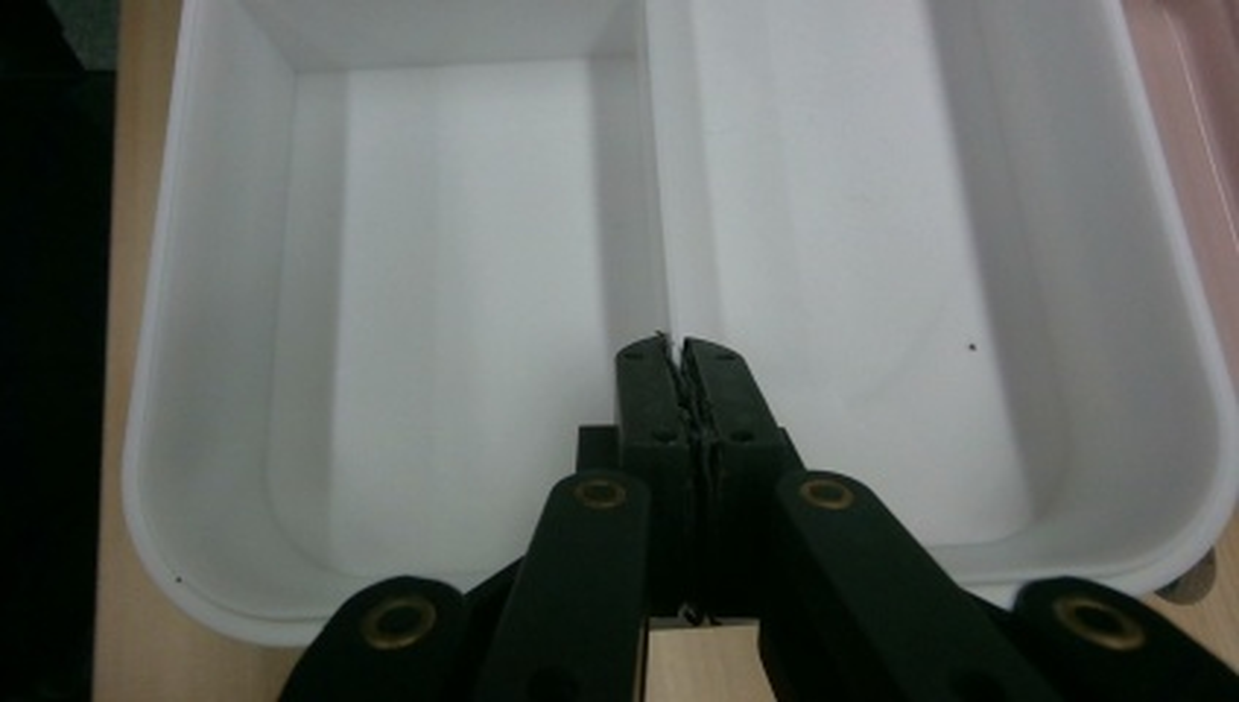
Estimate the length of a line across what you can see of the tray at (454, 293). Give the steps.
Physical size ~ 26.8 cm
Edge pixels: (144, 323), (1211, 323)
Size in the image = 1211 - 144 = 1067 px
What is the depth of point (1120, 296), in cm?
18.3
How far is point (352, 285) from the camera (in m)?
0.222
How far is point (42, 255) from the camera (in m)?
0.281
